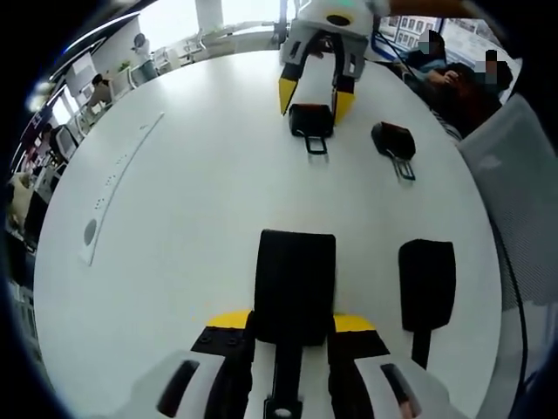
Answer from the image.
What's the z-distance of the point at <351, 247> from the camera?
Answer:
Its depth is about 5.7 inches.
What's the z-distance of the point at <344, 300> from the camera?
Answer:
Its depth is about 5.0 inches.
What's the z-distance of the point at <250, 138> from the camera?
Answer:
Its depth is about 7.7 inches.
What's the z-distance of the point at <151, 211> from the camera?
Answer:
Its depth is about 6.1 inches.
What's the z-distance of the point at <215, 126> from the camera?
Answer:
Its depth is about 8.2 inches.
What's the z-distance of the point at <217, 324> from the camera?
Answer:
Its depth is about 3.2 inches.
